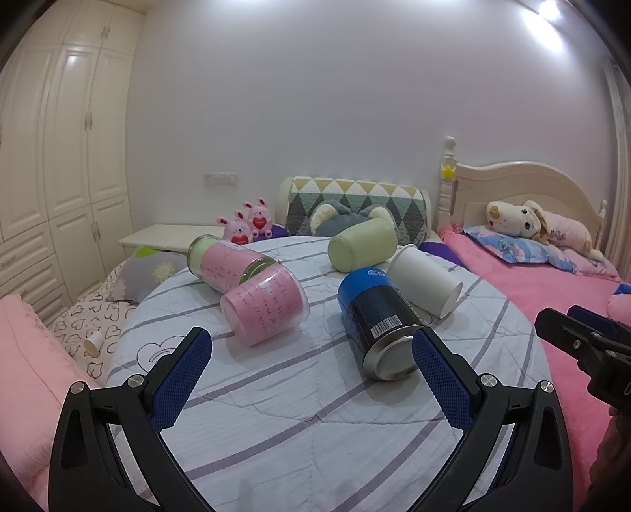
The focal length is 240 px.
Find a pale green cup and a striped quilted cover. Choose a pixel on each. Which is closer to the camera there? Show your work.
Pale green cup: at (363, 244), depth ≈ 37.3 cm
Striped quilted cover: at (300, 413), depth ≈ 15.6 cm
Depths: 15.6 < 37.3
Closer: striped quilted cover
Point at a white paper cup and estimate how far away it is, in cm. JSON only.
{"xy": [423, 284], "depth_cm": 26.6}
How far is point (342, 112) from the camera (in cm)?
110.9
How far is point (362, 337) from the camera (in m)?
0.193
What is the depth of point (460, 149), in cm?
104.9
